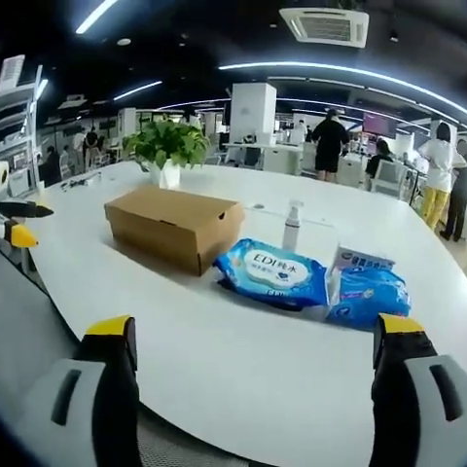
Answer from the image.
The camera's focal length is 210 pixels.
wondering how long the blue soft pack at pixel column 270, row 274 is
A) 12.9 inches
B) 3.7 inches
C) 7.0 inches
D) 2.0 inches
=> C)
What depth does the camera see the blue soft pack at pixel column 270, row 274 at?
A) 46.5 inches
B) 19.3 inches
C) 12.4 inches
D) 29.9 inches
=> C)
